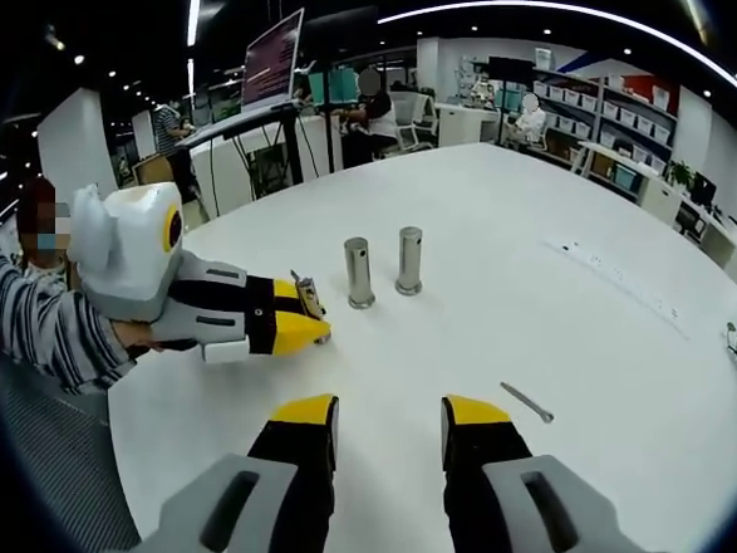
A string stretched from the spot at pixel [495, 465] to the spot at pixel [423, 83] would measure 6.50 metres.
distance from the spot at pixel [334, 304] to the spot at pixel [376, 88] is roughly 1.99 metres
The camera sees the spot at pixel [570, 289] at a depth of 0.25 metres.
In this image, the depth of the spot at pixel [423, 83] is roughly 4.71 metres.
The camera is separated from the spot at pixel [376, 88] by 1.63 metres.
Of the spot at pixel [334, 304] and the spot at pixel [309, 138], the one sitting further away is the spot at pixel [309, 138].
Measured from the camera, the farther of the spot at pixel [495, 465] and the spot at pixel [216, 152] is the spot at pixel [216, 152].
